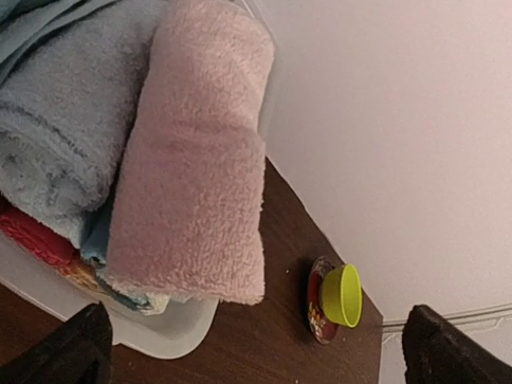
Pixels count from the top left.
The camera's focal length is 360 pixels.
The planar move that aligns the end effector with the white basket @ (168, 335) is 5.0 cm left and 8.2 cm down.
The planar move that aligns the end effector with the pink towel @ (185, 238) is 2.6 cm left and 0.5 cm up.
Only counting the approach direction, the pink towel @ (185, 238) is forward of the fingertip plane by 3.6 cm.
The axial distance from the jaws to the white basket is 5.3 cm.
